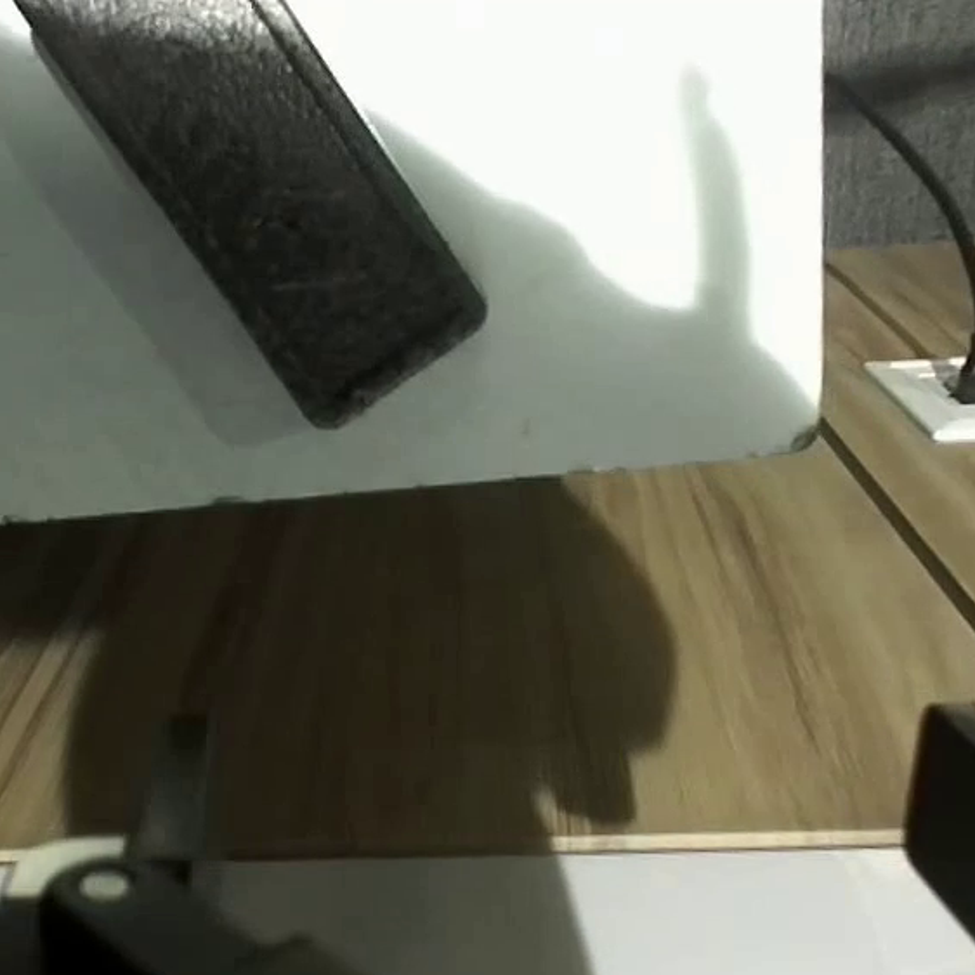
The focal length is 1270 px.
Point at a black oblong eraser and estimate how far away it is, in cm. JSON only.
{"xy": [202, 84], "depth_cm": 29.4}
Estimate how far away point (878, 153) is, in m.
1.172
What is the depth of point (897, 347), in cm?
94.7
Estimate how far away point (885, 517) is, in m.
0.695
